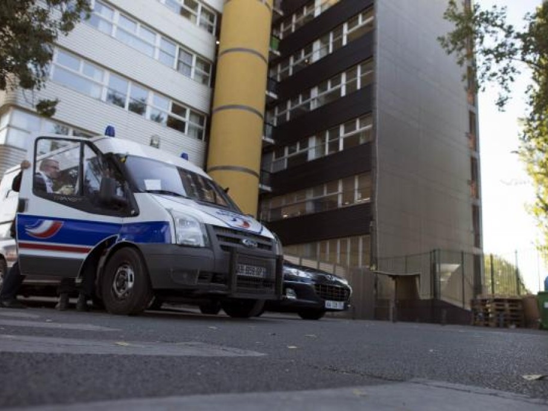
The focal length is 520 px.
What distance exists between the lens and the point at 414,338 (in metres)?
6.76

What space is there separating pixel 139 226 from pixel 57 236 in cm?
143

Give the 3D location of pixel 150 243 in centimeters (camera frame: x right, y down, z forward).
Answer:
(-161, 50, 683)

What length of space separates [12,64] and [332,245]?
17.2 meters

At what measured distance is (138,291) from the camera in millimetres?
6834

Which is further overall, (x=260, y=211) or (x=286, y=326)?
(x=260, y=211)

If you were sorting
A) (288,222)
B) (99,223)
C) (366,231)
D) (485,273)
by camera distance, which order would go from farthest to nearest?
(288,222) → (366,231) → (485,273) → (99,223)

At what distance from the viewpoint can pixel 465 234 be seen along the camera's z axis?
2951 centimetres

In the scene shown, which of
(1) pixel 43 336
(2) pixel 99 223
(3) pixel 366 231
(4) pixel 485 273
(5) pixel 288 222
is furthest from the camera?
(5) pixel 288 222

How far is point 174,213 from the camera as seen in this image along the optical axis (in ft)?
22.5

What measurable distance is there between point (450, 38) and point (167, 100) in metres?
13.2

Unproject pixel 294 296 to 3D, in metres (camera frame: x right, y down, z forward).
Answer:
(0.42, 1.85, 10.65)

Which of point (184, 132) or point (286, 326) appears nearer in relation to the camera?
point (286, 326)

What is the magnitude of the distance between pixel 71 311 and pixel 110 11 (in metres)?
18.7

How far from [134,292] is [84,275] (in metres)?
1.13

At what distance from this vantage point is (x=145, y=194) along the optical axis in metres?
7.19

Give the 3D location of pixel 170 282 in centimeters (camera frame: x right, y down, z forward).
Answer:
(-132, 98, 669)

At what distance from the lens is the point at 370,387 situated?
2.67 meters

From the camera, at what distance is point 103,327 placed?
5.00 m

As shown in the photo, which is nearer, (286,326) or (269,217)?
(286,326)

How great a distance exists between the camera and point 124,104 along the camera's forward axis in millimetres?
23191

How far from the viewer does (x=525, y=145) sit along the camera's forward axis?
2474 centimetres

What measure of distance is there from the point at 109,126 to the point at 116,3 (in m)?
17.0
